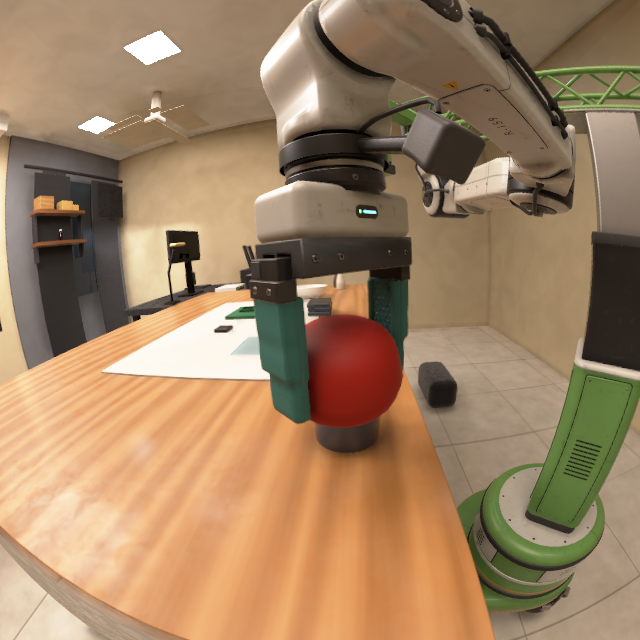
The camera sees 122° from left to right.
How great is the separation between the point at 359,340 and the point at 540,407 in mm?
2329

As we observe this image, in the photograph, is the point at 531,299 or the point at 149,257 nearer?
the point at 531,299

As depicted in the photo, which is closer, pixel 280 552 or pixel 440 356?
pixel 280 552

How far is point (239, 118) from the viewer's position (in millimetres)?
3252

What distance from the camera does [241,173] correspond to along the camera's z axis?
3.64 meters

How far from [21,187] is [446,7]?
166.05 inches

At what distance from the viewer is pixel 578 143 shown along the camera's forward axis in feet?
4.91

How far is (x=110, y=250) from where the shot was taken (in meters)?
3.56

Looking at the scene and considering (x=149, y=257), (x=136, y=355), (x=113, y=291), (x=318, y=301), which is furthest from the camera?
(x=149, y=257)

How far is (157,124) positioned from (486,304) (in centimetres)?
458.4

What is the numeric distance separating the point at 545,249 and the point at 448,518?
3.10 m

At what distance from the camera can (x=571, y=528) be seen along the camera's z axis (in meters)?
0.41

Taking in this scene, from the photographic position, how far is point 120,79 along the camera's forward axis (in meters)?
1.70

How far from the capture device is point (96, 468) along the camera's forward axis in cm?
28.5

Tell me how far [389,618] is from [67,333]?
4.09 metres

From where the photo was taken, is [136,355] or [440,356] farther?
[440,356]

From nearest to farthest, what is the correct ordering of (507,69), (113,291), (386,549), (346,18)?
(346,18) → (507,69) → (386,549) → (113,291)

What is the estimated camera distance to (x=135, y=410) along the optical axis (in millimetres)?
443

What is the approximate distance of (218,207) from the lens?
12.406 ft

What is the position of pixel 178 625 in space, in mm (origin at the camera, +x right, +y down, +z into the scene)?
(-104, 225, 120)

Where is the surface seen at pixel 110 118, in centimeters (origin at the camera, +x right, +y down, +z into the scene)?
(-243.8, -234.5, 233.6)

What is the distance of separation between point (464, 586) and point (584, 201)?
2.77 m

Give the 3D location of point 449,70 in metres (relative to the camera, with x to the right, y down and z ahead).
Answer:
(0.073, -0.141, 0.117)
